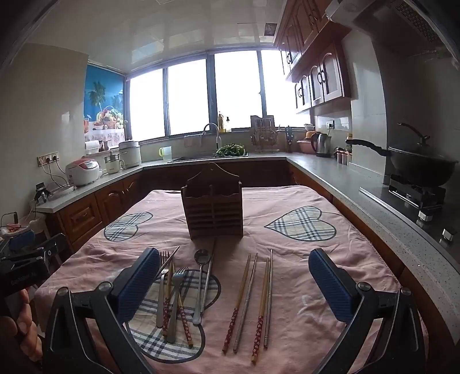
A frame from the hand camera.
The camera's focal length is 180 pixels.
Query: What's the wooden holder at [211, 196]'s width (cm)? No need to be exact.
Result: 15 centimeters
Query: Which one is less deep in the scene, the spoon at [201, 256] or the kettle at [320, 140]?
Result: the spoon
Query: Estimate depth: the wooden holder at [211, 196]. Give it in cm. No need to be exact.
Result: 42 centimeters
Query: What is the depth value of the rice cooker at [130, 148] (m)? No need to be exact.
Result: 1.66 meters
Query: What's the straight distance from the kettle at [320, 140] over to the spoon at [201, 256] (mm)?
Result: 1556 millimeters
